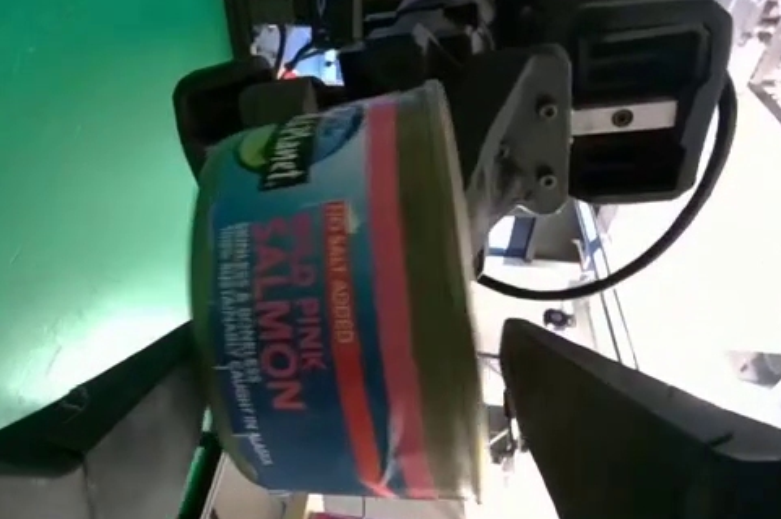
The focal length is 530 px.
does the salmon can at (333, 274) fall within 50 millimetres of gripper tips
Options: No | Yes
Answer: Yes
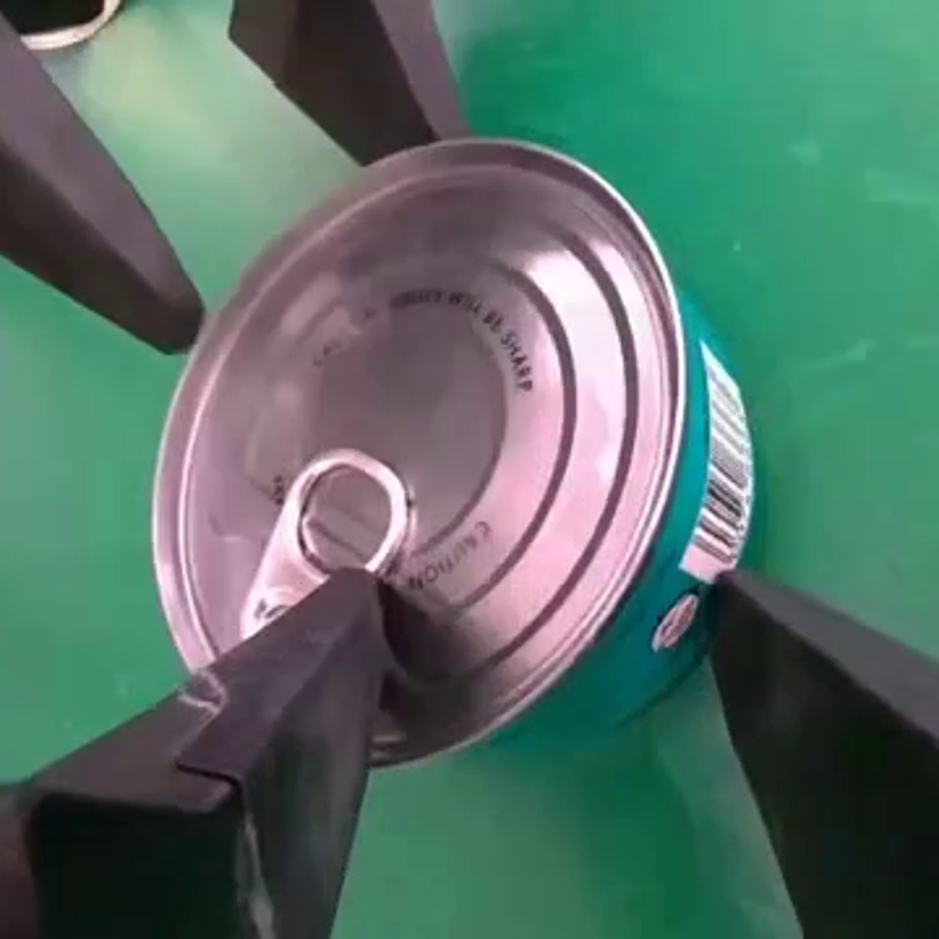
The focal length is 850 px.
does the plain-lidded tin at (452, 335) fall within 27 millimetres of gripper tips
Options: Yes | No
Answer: No
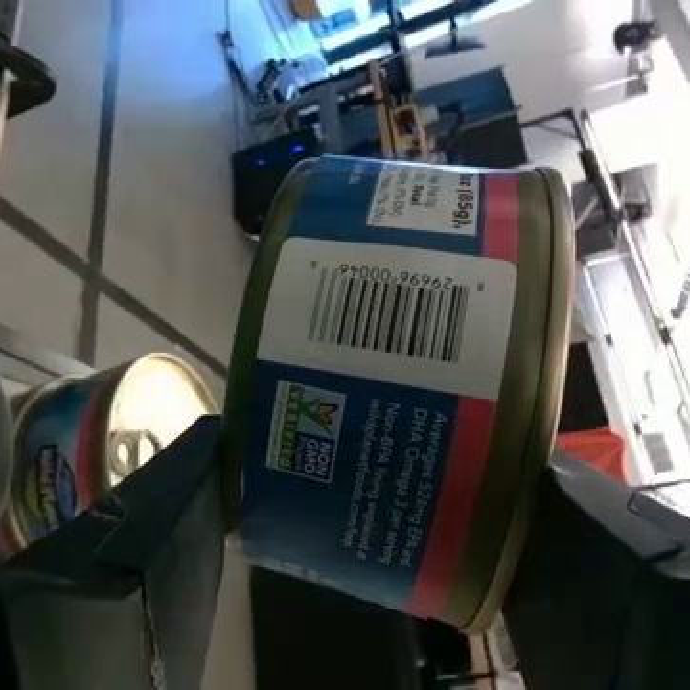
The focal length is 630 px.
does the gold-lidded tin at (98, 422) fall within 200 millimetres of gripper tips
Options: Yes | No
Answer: Yes
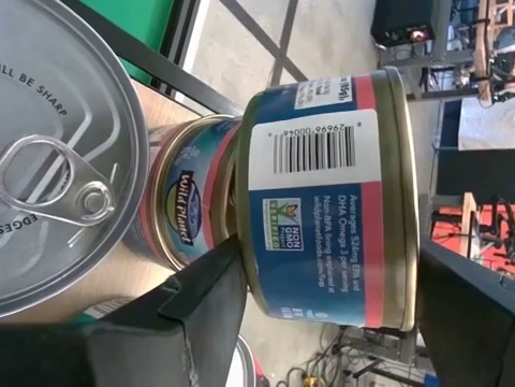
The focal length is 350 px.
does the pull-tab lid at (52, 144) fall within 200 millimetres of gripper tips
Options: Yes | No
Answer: Yes
